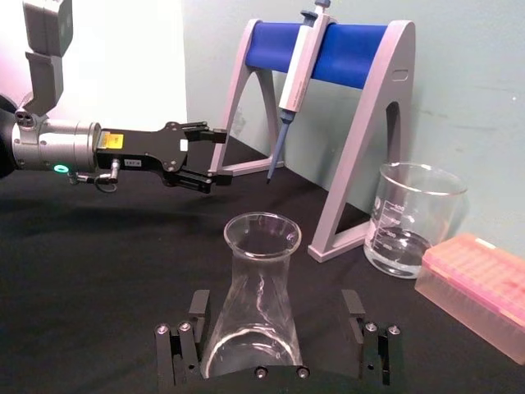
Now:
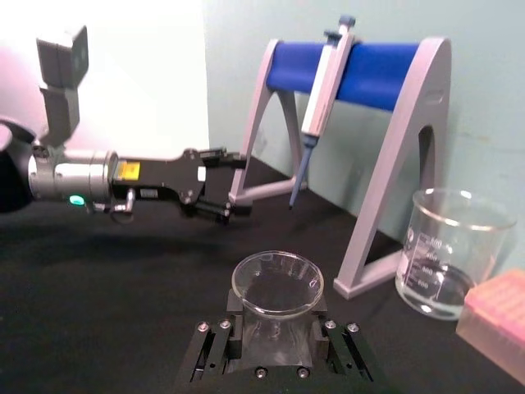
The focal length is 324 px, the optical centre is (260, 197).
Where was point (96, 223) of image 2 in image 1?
[77, 197]
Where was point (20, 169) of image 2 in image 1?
[4, 137]
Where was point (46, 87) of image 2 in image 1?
[32, 52]
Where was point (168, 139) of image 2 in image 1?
[145, 119]
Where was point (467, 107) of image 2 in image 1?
[430, 87]
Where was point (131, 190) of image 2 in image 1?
[115, 160]
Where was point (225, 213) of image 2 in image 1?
[207, 181]
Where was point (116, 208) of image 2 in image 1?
[100, 176]
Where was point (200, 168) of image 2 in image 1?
[182, 141]
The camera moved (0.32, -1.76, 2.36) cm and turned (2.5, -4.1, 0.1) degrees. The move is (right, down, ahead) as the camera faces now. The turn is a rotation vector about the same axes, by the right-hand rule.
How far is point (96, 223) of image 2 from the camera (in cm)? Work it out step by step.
Same point in image 1: (77, 197)
Lens distortion: small
With the camera's turn undone = (77, 197) rotated by (-2.5, 4.1, -0.1) degrees = (106, 211)
Disparity in y = 211 − 223 = -12 px
Pixels from centre = 211 − 197 = 14 px
Depth = (focal length × move down − pixels from centre × move ahead) / disparity = (324 × (-1.76) − 14 × 2.36) / (-12) = (-570.24 − 33.04) / (-12) = -603.28 / (-12) = 50.3 cm
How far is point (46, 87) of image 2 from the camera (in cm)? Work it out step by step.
Same point in image 1: (32, 52)
Lens distortion: small
With the camera's turn undone = (32, 52) rotated by (-2.5, 4.1, -0.1) degrees = (68, 75)
Disparity in x = 68 − 46 = 22 px
Pixels from centre = 68 − 260 = -192 px
Depth = (focal length × move right − pixels from centre × move ahead) / disparity = (324 × 0.32 − (-192) × 2.36) / 22 = (103.68 − (-453.12)) / 22 = 556.8 / 22 = 25.3 cm
